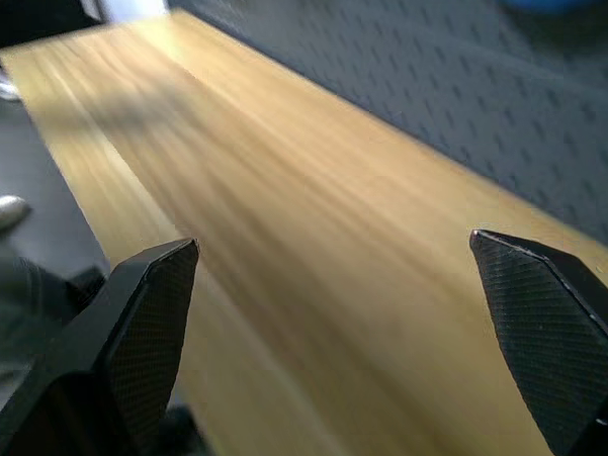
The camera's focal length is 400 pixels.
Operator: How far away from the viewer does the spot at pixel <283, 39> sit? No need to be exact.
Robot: 493 mm
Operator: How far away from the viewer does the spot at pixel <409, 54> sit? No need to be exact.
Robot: 354 mm
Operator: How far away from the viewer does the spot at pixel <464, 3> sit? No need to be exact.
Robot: 291 mm
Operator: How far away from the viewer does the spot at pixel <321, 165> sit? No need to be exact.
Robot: 364 mm
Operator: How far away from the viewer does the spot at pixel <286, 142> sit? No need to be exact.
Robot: 393 mm
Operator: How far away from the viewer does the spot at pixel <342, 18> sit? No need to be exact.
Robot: 397 mm
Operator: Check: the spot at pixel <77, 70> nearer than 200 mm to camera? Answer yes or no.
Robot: no
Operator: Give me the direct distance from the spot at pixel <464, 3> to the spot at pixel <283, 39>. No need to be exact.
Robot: 257 mm
